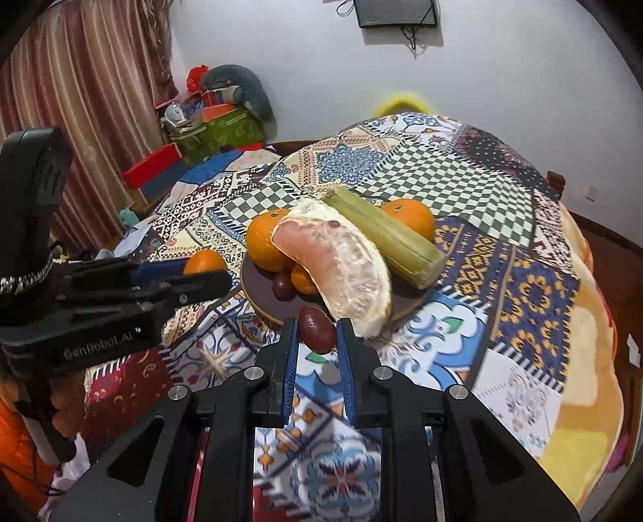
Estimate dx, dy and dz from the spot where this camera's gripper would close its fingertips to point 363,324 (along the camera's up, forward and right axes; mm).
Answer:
(0, 22, 30)

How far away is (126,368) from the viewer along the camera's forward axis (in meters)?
0.177

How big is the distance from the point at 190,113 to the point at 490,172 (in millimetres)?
1766

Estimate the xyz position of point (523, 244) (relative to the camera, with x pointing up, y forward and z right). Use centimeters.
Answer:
(2.6, 22.1, 25.2)

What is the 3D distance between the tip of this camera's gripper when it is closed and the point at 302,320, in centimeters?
1.5

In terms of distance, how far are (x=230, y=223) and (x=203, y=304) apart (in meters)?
0.134

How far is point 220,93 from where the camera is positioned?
4.131 ft

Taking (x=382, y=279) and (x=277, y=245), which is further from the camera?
(x=277, y=245)

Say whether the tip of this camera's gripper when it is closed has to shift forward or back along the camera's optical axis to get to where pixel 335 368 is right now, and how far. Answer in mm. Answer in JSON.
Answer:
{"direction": "forward", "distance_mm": 37}

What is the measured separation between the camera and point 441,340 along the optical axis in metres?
0.159

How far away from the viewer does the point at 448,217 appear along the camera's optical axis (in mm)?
266

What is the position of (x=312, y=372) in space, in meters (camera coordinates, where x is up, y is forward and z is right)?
(-0.076, 0.167, -0.001)

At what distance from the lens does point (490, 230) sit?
0.795 feet

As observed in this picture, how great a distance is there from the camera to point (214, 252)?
0.160 meters

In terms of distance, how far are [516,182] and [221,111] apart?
5.141 feet

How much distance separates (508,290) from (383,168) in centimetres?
28.7

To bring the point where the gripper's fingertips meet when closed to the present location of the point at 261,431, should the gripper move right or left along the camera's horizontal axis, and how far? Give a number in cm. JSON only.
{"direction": "left", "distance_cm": 3.7}

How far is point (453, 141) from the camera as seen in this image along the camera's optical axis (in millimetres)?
393

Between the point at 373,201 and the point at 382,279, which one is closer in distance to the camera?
the point at 382,279

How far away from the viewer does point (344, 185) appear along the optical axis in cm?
36.9

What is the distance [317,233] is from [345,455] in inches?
6.03

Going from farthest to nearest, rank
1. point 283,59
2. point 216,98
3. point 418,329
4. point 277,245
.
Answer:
point 216,98 > point 283,59 > point 277,245 > point 418,329

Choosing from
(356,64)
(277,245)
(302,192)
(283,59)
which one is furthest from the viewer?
(283,59)

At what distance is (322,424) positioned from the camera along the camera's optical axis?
137mm

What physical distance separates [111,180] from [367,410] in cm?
192.9

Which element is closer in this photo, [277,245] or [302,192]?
[277,245]

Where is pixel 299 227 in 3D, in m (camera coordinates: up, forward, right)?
(0.030, 0.189, -0.011)
